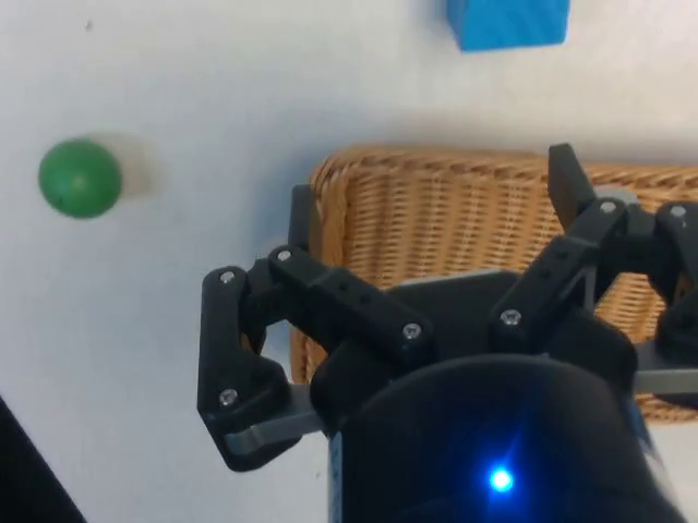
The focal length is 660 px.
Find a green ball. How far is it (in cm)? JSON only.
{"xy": [79, 171], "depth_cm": 36.2}
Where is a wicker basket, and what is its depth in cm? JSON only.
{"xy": [408, 213], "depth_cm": 41.0}
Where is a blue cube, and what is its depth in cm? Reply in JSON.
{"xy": [485, 24], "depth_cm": 30.3}
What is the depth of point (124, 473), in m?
0.585
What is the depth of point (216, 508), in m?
0.620
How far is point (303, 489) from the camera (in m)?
0.607
